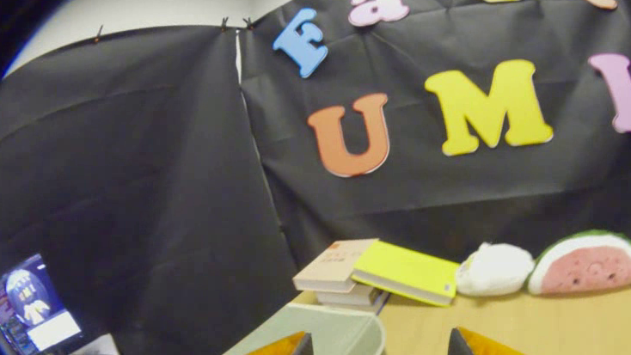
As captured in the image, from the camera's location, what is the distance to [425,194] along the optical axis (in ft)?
2.65

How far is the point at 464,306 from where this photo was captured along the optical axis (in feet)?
1.54

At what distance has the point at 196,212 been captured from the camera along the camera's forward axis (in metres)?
0.99

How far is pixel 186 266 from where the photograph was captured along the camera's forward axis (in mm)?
905

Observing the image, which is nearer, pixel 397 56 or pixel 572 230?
pixel 572 230

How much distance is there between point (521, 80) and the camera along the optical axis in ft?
1.97

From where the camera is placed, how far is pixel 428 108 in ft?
2.57

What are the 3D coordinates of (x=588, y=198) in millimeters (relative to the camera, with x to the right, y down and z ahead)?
(758, 26, 497)

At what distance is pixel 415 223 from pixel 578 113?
675mm

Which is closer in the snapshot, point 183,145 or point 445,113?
point 445,113

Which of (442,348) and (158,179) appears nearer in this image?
(442,348)

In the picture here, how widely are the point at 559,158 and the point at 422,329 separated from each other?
65.1cm

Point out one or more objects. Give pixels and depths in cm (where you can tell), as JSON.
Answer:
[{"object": "wooden bench", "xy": [596, 333], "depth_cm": 19.8}, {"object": "watermelon-slice plush", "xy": [586, 263], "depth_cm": 31.6}, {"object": "white plush", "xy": [495, 269], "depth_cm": 44.8}, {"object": "yellow book", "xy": [407, 271], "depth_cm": 56.8}, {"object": "lit monitor", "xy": [30, 304]}]

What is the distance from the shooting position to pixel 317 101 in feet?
3.35

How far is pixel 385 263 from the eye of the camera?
1.946ft

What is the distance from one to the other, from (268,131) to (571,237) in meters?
1.12

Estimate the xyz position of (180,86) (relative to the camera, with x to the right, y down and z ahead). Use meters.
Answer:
(-0.608, -0.468, 1.030)

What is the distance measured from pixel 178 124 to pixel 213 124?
165mm
